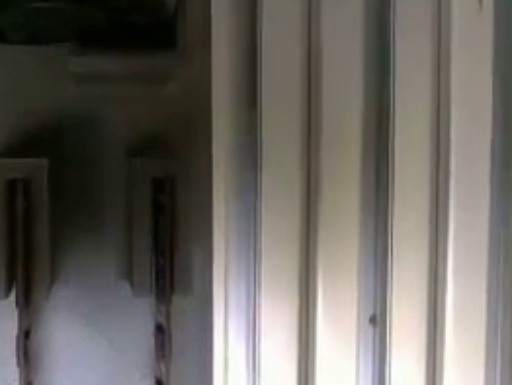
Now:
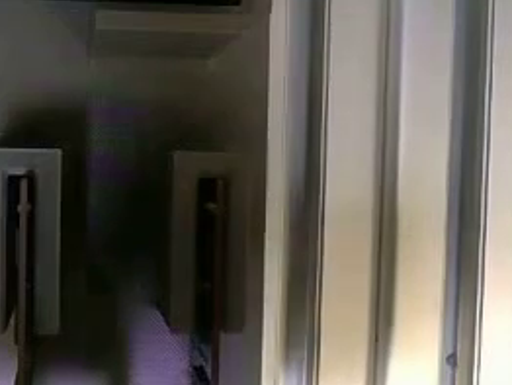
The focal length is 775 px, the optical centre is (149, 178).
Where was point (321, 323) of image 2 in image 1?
[261, 290]
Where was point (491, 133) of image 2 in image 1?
[395, 135]
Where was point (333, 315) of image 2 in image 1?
[270, 283]
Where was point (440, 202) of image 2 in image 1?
[355, 191]
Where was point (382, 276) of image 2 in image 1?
[309, 251]
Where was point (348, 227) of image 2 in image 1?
[281, 213]
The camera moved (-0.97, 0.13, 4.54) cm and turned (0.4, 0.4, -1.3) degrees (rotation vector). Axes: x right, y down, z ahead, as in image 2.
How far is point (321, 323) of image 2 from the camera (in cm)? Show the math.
Match in image 1: (261, 290)
Lens distortion: small
With the camera's turn undone = (261, 290) rotated by (-0.4, -0.4, 1.3) degrees = (253, 298)
Shift in x = 253 − 321 = -68 px
Pixels from centre = 253 − 149 = 104 px
Depth = (focal length × move right − pixels from centre × move ahead) / shift = (775 × (-0.97) − 104 × 4.54) / (-68) = (-751.75 − 472.16) / (-68) = -1223.91 / (-68) = 18.0 cm
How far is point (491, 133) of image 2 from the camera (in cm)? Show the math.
Match in image 1: (395, 135)
Lens distortion: small
With the camera's turn undone = (395, 135) rotated by (-0.4, -0.4, 1.3) degrees = (390, 146)
Shift in x = 390 − 491 = -101 px
Pixels from centre = 390 − 149 = 241 px
Depth = (focal length × move right − pixels from centre × move ahead) / shift = (775 × (-0.97) − 241 × 4.54) / (-101) = (-751.75 − 1094.14) / (-101) = -1845.89 / (-101) = 18.3 cm
